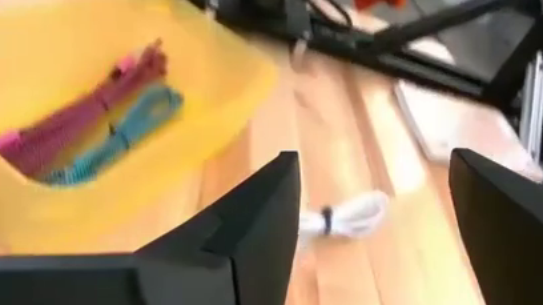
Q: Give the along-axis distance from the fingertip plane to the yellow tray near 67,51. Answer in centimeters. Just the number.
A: 17.0
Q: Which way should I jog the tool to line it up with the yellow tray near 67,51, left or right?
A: left
